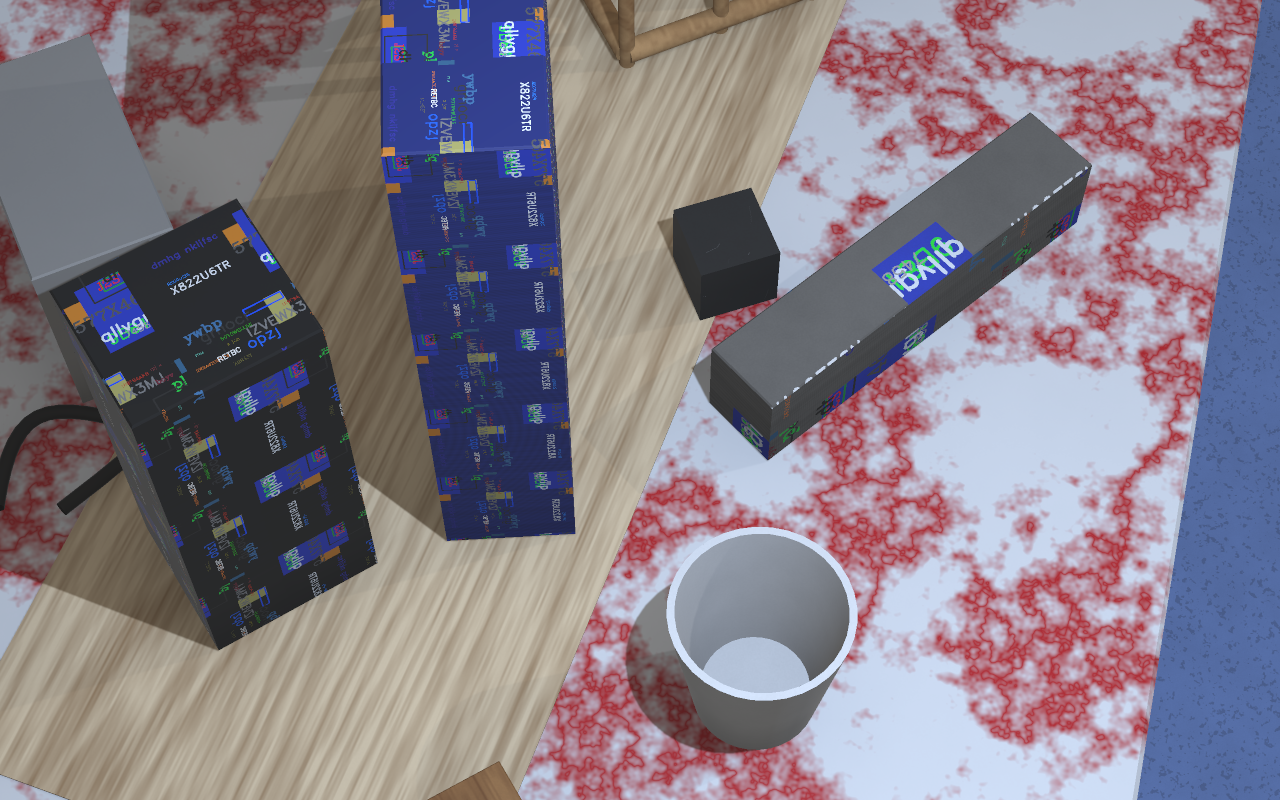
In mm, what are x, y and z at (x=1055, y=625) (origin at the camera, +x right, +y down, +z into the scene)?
(171, 93, 970)

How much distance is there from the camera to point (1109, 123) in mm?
1099

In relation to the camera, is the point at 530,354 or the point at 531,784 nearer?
the point at 530,354

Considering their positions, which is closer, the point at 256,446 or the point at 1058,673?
the point at 256,446

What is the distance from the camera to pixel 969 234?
101.2 cm

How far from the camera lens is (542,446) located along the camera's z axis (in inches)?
36.38

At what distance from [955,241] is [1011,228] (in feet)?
0.087

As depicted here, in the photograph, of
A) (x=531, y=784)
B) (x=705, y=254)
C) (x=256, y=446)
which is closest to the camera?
(x=256, y=446)

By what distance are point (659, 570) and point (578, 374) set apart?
101 millimetres

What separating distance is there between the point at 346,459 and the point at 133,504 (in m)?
0.143

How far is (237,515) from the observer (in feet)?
2.919

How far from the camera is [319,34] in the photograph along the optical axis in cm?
112.8

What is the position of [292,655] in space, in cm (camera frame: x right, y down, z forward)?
(-14.3, 10.5, 96.5)

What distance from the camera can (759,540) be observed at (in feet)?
2.987

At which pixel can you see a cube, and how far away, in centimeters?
(725, 253), 101.9 centimeters

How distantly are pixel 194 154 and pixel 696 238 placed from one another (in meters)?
0.246

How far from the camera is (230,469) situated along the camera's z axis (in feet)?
2.826

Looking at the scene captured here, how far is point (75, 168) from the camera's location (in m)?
0.967
